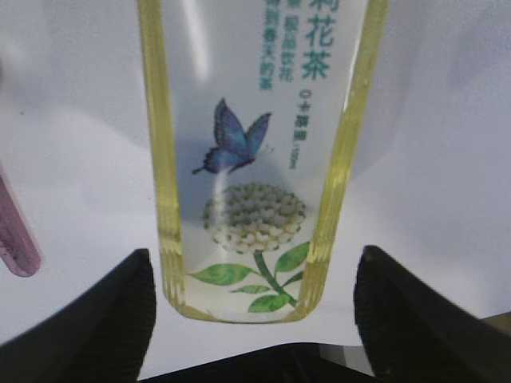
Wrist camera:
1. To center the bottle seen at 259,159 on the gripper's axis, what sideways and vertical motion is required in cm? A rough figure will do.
0 right, 4 up
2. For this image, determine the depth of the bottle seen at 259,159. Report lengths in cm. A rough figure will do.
10
